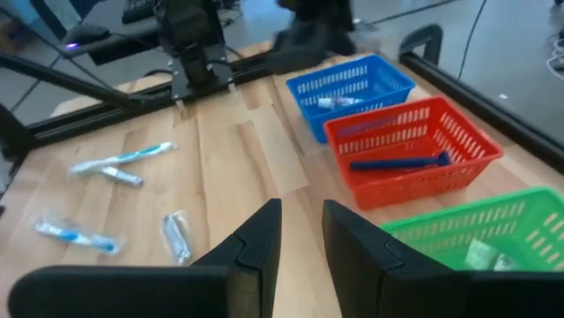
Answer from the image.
Tell me, which is closer to the gripper's fingertips: the blue basket @ (365, 79) or the red basket @ (418, 128)?
red basket

From the red basket @ (418, 128), which vertical direction in the image leads to the green basket @ (514, 221)? Say up or down.
down

To get to the green basket @ (514, 221) in this view, which way must the red basket @ (418, 128) slide, left or right?
right

After the gripper moves 18 centimetres in its pointing direction, are the fingertips beyond the point level with the green basket @ (514, 221)?
Yep

